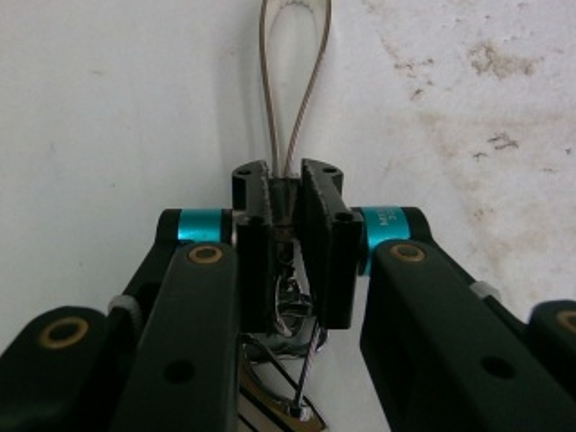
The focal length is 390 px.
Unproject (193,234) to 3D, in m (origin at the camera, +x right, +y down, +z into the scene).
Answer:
(-0.020, 0.004, 0.083)

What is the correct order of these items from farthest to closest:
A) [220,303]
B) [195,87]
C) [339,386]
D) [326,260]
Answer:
[195,87] > [339,386] > [326,260] > [220,303]

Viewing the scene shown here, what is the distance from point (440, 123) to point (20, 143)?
12.7 centimetres

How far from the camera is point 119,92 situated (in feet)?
0.383

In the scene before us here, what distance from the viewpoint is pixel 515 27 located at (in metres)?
0.141

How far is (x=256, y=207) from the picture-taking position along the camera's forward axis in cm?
8.2

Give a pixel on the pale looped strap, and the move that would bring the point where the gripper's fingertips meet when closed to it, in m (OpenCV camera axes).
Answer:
(294,81), offset (0.004, -0.049, 0.012)

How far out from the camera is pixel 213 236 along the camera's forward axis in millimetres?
83

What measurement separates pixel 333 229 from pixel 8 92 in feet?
0.359

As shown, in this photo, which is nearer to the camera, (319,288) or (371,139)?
(319,288)

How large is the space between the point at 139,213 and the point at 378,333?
70mm

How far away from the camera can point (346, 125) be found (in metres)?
0.121

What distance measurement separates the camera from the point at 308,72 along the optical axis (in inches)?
4.96

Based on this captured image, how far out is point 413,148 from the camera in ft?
0.398

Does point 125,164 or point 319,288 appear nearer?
point 319,288

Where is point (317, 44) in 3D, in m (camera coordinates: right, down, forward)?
(0.010, -0.057, 0.130)

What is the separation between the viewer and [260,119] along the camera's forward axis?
11.9 centimetres

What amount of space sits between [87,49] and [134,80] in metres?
0.020
